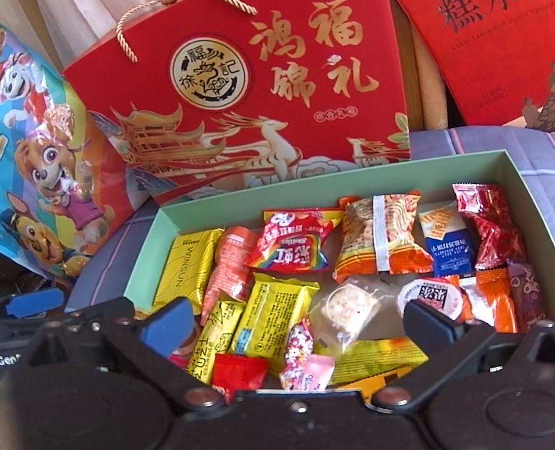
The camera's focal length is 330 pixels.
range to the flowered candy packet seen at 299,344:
22.7cm.
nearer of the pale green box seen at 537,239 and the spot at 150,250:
The pale green box seen at 537,239.
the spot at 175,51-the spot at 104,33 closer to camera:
The spot at 175,51.
